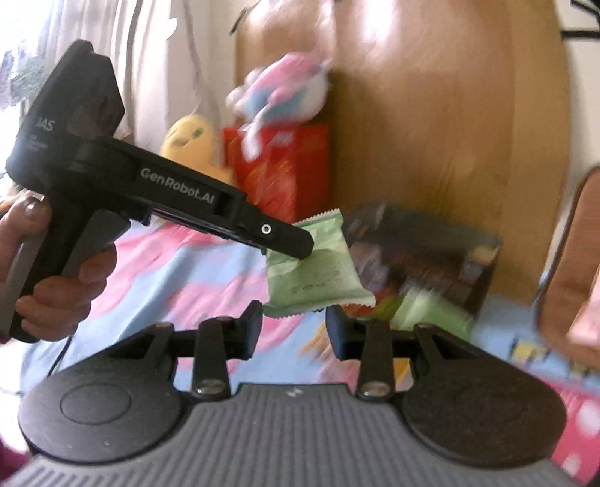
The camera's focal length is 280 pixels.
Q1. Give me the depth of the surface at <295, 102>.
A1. 40.1 cm

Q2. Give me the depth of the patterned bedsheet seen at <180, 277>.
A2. 36.1 cm

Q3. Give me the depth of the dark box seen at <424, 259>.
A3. 27.5 cm

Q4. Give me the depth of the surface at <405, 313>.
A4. 24.2 cm

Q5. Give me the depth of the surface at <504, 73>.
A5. 22.1 cm

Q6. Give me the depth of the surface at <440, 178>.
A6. 34.7 cm

